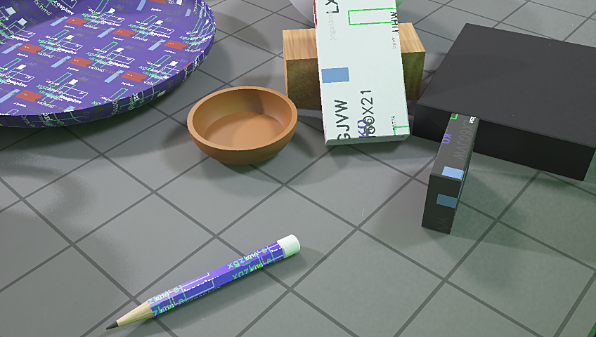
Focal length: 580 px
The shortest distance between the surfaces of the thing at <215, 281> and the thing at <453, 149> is 72 millimetres.
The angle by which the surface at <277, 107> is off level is 70°.
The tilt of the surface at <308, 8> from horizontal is 63°.
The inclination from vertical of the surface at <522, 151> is 0°.
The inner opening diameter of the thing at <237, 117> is 67 millimetres.
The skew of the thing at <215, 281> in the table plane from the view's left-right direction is 30°.
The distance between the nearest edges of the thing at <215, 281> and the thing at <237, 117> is 66 millimetres.
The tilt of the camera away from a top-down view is 49°.
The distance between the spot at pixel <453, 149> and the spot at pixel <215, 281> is 148 millimetres.
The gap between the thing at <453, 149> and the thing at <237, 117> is 95 millimetres.
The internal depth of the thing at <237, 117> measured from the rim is 16 millimetres.
